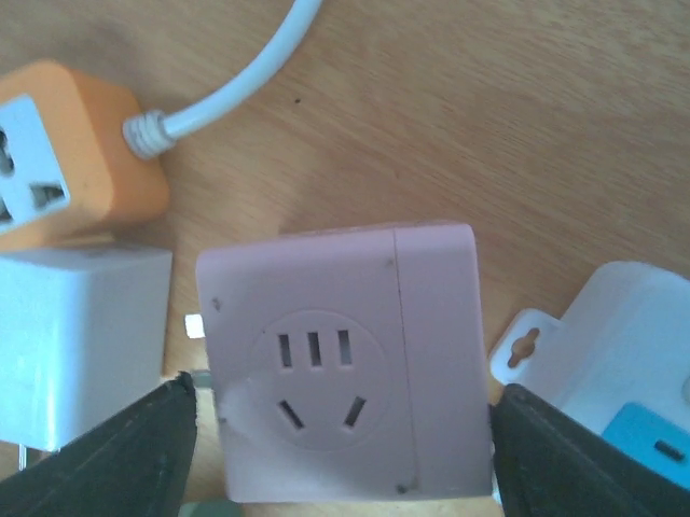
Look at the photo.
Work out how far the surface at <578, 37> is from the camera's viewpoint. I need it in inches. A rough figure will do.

About 5 inches from the camera.

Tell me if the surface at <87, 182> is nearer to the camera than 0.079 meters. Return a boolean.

False

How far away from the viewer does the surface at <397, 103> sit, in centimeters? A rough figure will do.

That's 14 centimeters.

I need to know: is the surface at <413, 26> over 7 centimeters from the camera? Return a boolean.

True

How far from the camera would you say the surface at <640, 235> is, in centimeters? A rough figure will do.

13 centimeters.

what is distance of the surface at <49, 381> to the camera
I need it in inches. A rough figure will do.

It's roughly 4 inches from the lens.

